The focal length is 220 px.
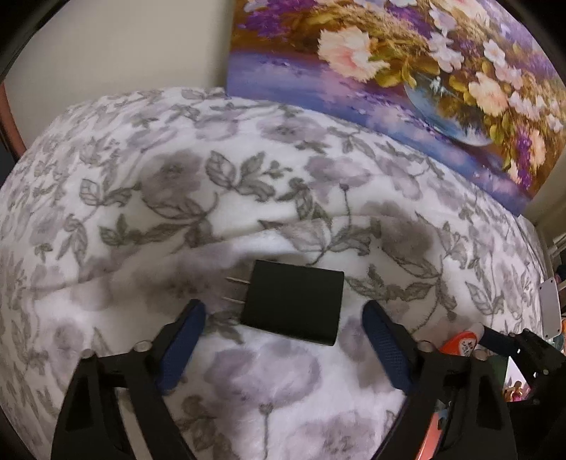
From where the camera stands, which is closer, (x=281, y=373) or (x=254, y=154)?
(x=281, y=373)

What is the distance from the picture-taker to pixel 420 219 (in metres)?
0.18

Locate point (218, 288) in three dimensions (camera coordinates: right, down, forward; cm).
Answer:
(-4.1, 2.9, 13.4)

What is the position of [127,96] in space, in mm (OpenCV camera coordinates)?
(-277, -263, 247)

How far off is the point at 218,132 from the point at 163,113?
106 mm

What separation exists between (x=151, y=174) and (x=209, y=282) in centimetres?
12.2

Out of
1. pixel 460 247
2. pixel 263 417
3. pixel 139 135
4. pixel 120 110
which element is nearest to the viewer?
pixel 263 417

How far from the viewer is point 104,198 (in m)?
0.15

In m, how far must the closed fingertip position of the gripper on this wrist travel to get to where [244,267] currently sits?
0.03

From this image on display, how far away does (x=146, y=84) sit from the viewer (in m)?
0.26

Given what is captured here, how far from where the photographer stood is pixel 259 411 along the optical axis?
10.2cm

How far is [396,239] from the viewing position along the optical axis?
16.0 cm

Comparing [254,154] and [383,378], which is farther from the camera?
[254,154]

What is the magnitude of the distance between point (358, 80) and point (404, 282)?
0.24m

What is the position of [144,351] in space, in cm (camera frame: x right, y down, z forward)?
(-5.2, 4.1, 6.4)

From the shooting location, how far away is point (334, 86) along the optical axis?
21.4 cm

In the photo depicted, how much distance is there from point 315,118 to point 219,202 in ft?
0.55

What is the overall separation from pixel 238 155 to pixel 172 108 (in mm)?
148

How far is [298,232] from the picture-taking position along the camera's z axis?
14.4cm

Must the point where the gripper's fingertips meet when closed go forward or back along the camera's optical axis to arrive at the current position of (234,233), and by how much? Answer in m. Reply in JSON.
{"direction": "forward", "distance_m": 0.022}

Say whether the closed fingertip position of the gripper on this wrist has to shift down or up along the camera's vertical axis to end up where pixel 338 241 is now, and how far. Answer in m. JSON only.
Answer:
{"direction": "up", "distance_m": 0.036}

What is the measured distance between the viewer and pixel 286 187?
17.8cm

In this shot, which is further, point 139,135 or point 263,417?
point 139,135

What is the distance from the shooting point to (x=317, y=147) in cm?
20.9

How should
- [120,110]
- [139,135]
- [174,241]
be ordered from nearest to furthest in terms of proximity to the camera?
1. [174,241]
2. [139,135]
3. [120,110]

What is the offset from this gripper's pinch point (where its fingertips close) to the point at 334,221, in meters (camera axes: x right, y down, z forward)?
(0.037, -0.050, 0.020)

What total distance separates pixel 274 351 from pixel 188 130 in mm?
231
